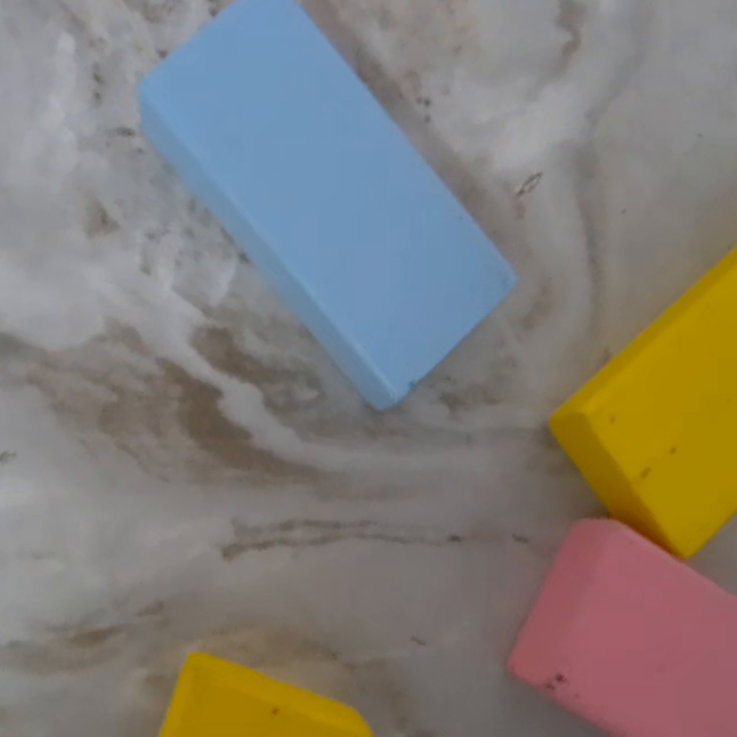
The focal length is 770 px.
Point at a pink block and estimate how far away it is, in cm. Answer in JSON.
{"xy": [645, 649], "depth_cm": 12.2}
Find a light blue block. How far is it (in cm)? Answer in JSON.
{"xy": [265, 122], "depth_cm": 11.8}
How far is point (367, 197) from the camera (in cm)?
12.0
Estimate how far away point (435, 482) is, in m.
0.134
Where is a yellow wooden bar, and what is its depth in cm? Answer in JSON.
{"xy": [690, 416], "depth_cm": 12.8}
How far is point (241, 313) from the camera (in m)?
0.130
